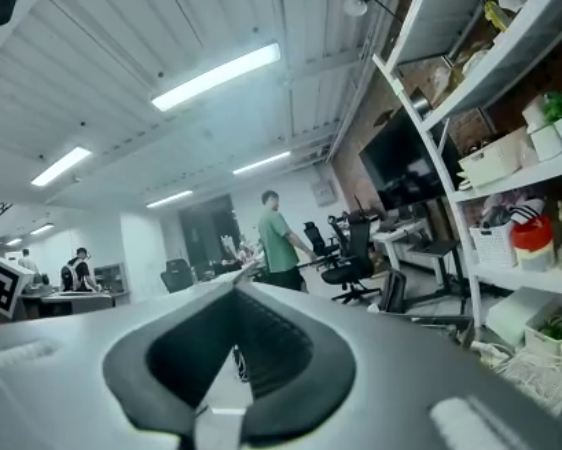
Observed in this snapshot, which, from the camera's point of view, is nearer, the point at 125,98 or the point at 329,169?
the point at 125,98

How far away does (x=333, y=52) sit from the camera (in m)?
2.023

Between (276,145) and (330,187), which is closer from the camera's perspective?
(276,145)

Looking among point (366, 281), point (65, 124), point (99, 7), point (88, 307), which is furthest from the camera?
point (366, 281)

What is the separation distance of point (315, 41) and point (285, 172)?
3449 millimetres

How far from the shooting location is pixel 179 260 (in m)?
2.728

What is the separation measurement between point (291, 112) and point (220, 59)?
1792 millimetres

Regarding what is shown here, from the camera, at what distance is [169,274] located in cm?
270.4

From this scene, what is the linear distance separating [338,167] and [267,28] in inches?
154.68

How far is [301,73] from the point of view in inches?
80.96

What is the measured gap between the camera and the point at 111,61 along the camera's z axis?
40.22 inches

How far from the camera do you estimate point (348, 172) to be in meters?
4.609

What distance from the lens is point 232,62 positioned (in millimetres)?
1279

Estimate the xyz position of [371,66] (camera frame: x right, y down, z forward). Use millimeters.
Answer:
(1141, -1728, 1925)

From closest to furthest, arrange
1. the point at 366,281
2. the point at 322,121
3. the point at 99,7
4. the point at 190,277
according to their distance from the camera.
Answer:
the point at 99,7
the point at 190,277
the point at 366,281
the point at 322,121

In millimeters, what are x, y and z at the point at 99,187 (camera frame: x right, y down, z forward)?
(-3611, -598, 3121)

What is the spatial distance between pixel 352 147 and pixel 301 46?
7.779ft

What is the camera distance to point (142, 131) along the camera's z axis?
7.031 ft

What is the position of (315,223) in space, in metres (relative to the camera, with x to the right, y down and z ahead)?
(0.831, -0.024, 5.129)

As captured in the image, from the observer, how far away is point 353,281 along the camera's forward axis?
261.6 centimetres

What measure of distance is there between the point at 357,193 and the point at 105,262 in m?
5.663

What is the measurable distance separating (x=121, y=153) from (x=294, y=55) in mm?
2626

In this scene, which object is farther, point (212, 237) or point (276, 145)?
point (212, 237)
